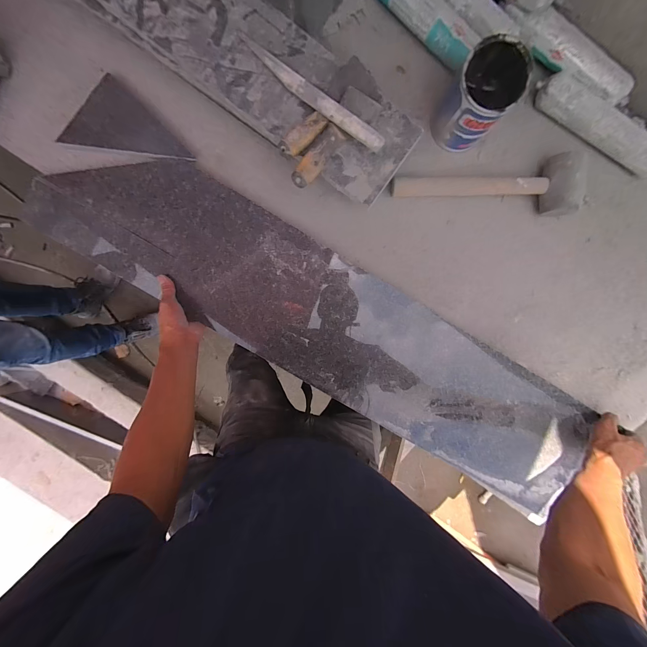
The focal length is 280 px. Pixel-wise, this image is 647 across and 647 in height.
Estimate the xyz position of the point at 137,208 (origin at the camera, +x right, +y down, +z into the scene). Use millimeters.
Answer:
(-360, -223, 531)

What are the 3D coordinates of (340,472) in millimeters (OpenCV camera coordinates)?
(20, 179, 330)

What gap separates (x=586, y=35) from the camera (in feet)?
1.495

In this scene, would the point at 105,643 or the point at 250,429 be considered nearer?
the point at 105,643

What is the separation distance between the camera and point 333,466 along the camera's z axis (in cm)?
34.1

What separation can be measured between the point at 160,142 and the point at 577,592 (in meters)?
0.887

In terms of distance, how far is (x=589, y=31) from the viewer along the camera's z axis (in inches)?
17.94

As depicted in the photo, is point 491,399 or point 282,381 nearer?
point 491,399

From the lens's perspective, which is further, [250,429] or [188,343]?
[250,429]

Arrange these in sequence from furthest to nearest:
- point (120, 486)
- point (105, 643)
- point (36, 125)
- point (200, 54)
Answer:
point (36, 125), point (200, 54), point (120, 486), point (105, 643)

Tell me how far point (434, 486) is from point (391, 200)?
159.5 centimetres

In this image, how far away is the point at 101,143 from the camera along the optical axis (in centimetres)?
52.1

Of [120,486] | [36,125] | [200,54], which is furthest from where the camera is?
[36,125]

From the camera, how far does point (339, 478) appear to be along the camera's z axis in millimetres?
316

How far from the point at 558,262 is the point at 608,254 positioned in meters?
0.103

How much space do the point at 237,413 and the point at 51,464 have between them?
4.728ft

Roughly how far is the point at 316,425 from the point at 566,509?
0.431 m

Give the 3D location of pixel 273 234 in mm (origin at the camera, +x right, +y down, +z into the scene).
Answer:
(-96, -172, 530)

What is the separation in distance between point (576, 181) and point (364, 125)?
0.378 metres

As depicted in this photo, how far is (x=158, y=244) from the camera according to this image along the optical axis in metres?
0.539

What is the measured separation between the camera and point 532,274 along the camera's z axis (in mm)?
557

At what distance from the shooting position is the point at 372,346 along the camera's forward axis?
56.2 cm

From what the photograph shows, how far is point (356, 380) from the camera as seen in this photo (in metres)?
0.574
